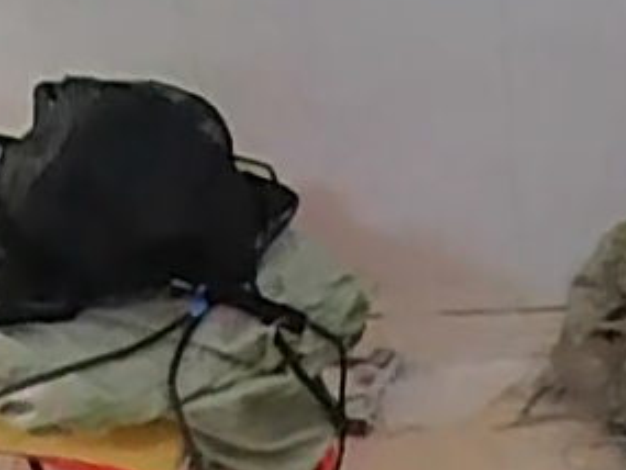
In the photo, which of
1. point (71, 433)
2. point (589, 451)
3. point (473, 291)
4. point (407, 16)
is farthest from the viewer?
point (473, 291)

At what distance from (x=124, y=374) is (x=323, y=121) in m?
0.434

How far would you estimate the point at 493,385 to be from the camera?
1316 millimetres

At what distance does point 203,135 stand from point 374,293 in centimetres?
55.2

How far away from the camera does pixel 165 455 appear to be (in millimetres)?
894

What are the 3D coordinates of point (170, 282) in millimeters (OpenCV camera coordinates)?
(-97, 32, 902)

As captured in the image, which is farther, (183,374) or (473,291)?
(473,291)

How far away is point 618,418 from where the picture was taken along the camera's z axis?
3.906 feet

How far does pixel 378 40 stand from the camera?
1.026 m

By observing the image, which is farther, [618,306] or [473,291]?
[473,291]

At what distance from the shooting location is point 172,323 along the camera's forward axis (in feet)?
2.894

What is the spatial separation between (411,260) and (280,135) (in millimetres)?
246

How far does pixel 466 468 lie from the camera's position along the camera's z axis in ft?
3.938

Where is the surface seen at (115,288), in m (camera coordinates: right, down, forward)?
(-0.134, 0.037, 0.907)

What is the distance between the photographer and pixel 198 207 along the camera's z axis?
885 millimetres

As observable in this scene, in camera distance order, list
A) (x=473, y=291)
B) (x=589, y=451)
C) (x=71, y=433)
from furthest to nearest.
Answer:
(x=473, y=291)
(x=589, y=451)
(x=71, y=433)

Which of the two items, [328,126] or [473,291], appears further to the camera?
[473,291]

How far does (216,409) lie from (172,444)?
3.7cm

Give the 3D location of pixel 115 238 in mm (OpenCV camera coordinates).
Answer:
(-129, 2, 873)

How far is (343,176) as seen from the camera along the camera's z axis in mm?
1317

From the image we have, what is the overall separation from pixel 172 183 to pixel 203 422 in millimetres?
162

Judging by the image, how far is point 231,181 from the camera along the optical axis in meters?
0.923
